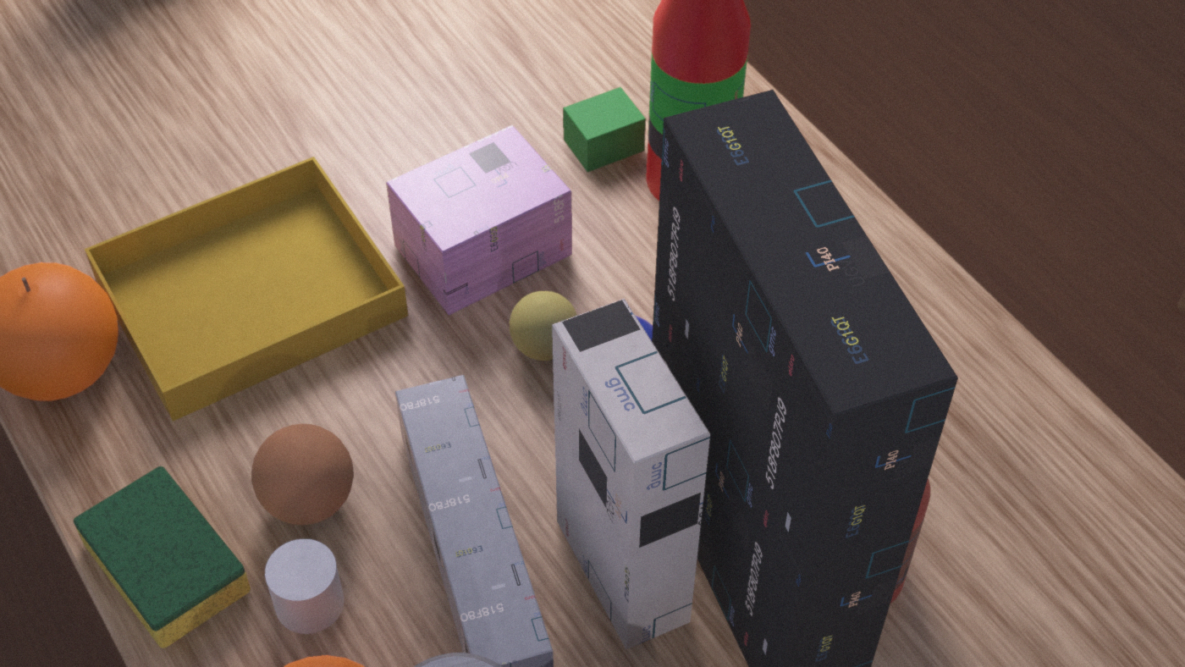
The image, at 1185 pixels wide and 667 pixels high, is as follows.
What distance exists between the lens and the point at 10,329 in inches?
36.50

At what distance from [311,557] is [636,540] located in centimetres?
19.2

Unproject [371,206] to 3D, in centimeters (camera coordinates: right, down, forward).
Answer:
(-14.8, -8.5, 108.3)

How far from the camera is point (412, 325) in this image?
1.020 metres

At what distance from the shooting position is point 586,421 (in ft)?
2.599

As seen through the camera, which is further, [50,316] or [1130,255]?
[1130,255]

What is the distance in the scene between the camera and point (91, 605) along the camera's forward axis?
6.394ft

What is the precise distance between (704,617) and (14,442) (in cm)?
42.2

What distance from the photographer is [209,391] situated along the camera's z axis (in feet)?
3.190

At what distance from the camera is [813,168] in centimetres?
72.6

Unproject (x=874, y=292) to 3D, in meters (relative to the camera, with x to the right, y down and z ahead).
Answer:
(0.119, -0.017, 0.681)

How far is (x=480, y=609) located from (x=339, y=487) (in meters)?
0.117

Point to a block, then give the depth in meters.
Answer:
(603,129), 1.086 meters

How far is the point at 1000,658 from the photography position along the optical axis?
87.7 cm

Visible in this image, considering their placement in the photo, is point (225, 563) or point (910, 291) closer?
point (225, 563)

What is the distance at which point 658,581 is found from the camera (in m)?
0.836

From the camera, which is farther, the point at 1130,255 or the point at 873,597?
the point at 1130,255

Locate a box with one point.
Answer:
[791, 385]

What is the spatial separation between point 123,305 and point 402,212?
18.8 centimetres
